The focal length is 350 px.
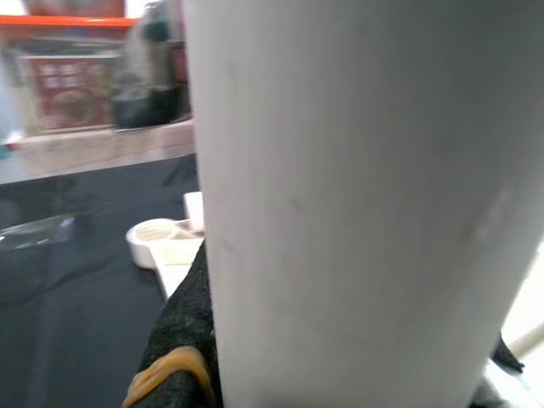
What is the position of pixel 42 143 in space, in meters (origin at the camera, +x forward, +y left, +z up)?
(0.885, 0.595, 0.150)

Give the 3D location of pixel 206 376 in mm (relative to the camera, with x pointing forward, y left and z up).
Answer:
(62, 12, -32)

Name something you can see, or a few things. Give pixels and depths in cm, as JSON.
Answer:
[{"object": "leg", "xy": [357, 204], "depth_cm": 4.5}]

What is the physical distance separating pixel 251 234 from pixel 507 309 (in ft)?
0.15

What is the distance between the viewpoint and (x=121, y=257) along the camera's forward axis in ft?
1.30

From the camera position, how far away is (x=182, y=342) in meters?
0.07

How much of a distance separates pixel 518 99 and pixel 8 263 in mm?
488

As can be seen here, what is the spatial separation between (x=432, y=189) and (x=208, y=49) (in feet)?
0.11

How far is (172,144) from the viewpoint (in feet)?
3.31

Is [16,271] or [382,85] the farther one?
[16,271]

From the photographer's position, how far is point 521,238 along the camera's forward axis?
0.05 m

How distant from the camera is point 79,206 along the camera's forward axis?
0.52 meters

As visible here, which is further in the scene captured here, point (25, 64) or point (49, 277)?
point (25, 64)

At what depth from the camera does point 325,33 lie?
0.122 feet

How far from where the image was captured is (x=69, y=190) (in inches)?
22.64

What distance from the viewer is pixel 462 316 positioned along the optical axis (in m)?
0.05

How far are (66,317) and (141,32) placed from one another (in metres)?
0.83

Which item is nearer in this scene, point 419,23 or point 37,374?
point 419,23
